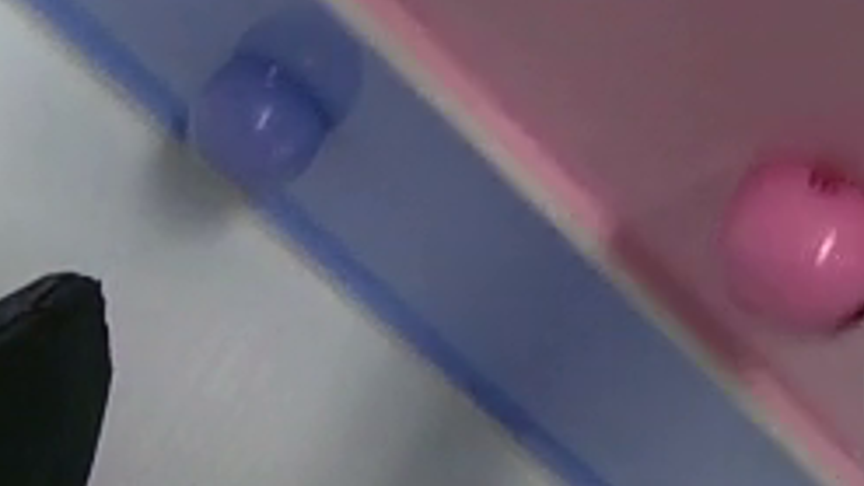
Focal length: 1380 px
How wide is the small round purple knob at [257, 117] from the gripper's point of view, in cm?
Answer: 1.7
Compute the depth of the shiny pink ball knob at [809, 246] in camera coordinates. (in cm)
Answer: 14.1
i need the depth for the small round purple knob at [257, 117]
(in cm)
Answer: 18.9
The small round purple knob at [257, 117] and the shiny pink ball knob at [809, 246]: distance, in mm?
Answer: 83
